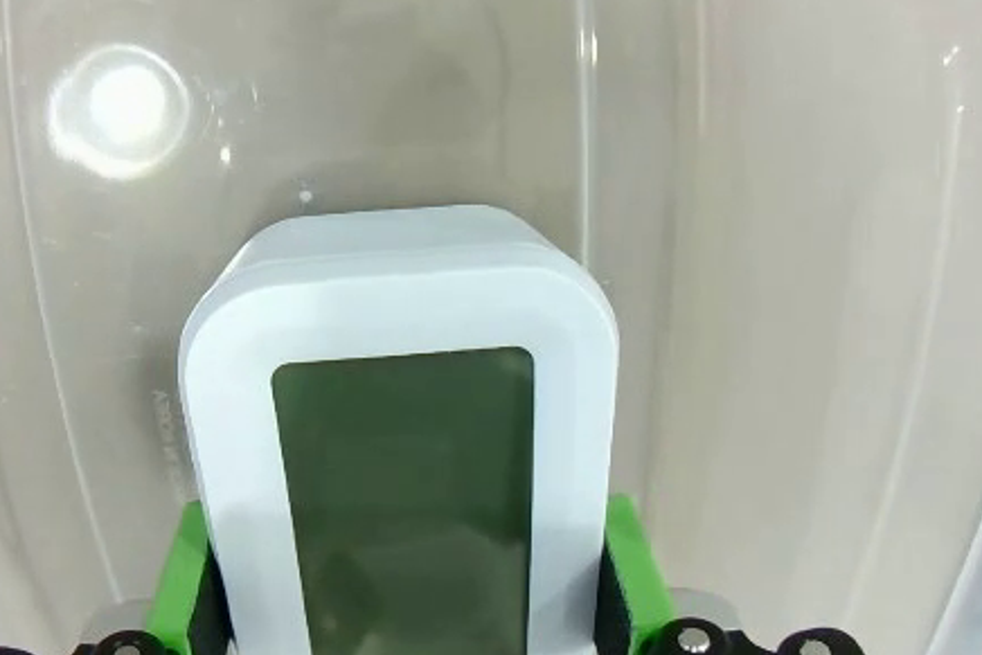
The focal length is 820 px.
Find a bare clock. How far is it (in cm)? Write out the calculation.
Location: (399, 491)
Opposite edges: (204, 505), (603, 502)
Apparent span = sqrt((603 - 204)**2 + (505 - 502)**2) = 399 px
Physical span ~ 6.0 cm
Distance = focal length * physical span / apparent span = 820 * 6.0 / 399 = 12.3 cm
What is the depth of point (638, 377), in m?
0.182
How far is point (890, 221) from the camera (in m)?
0.173
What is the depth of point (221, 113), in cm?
15.3
